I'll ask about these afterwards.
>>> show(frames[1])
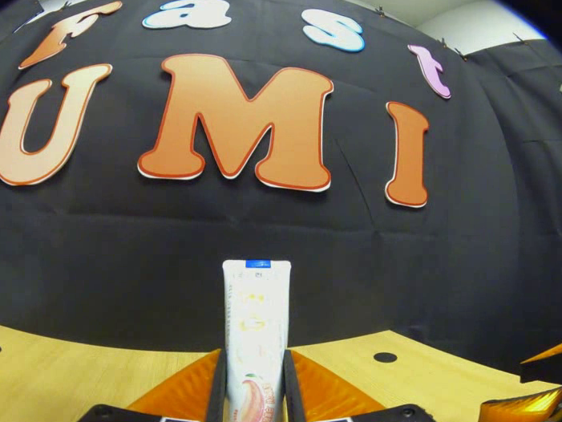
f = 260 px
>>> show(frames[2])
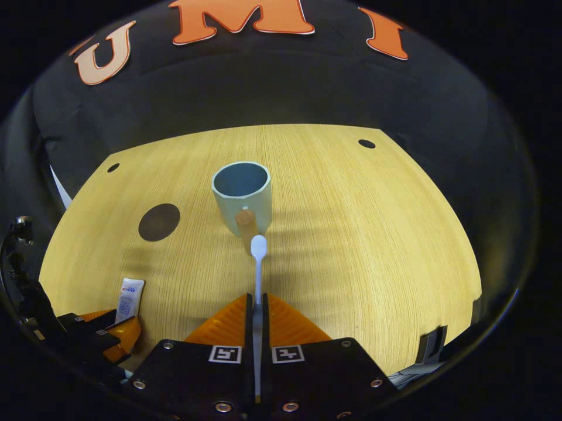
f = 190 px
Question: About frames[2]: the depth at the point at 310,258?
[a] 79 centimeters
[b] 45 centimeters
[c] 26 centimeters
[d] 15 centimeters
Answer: c

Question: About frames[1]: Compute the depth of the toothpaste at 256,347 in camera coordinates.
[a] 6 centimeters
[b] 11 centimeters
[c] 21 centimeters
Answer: b

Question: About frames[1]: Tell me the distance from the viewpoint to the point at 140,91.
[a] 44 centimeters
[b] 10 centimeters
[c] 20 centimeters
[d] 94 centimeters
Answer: a

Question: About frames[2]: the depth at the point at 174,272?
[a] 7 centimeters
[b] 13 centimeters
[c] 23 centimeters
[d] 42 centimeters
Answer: c

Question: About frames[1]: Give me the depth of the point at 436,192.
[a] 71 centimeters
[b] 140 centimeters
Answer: a

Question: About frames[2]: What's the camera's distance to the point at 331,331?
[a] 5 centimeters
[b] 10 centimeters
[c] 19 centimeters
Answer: c

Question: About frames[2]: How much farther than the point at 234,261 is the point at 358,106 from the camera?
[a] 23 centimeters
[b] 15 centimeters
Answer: a

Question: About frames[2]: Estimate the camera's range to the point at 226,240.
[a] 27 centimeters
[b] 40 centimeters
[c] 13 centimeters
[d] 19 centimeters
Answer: a

